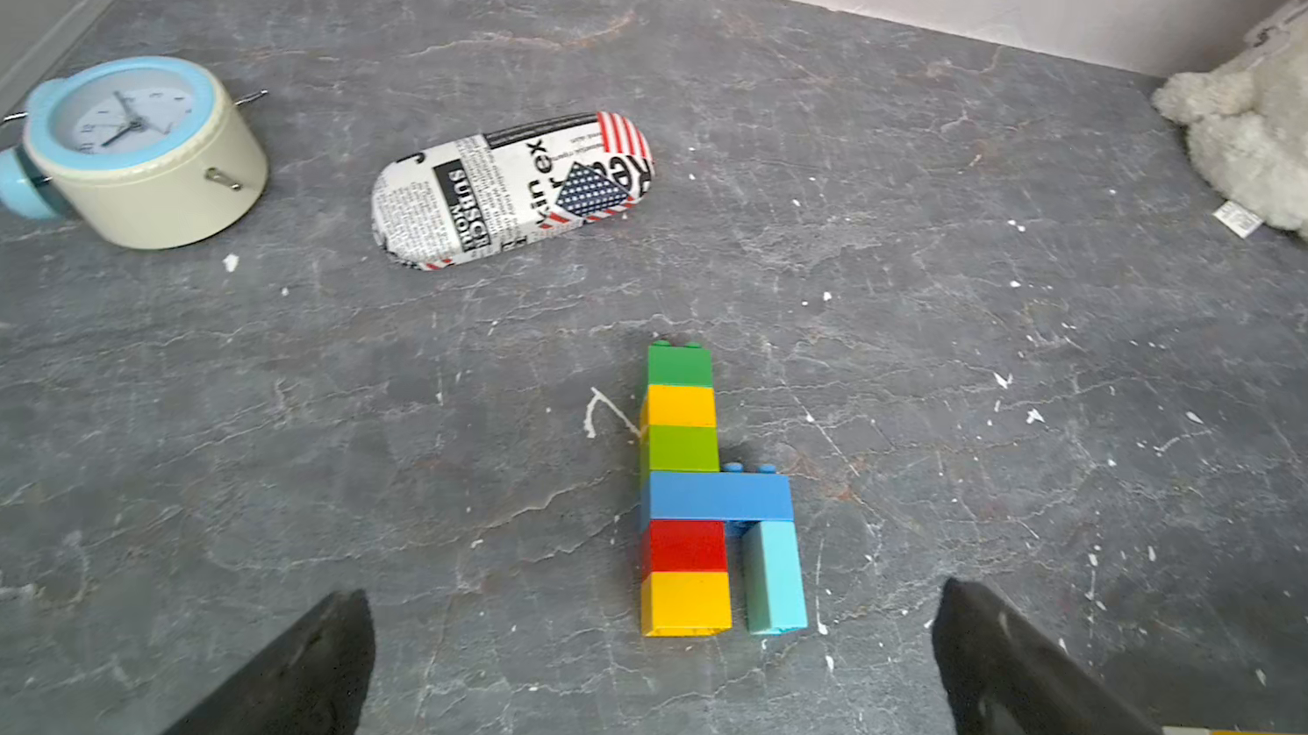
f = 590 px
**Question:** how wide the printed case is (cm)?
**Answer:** 6.1 centimeters

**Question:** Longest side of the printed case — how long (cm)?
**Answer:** 15.9 centimeters

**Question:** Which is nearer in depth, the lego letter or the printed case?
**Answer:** the lego letter

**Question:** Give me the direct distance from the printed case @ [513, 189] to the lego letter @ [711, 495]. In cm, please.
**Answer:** 18.0 centimeters

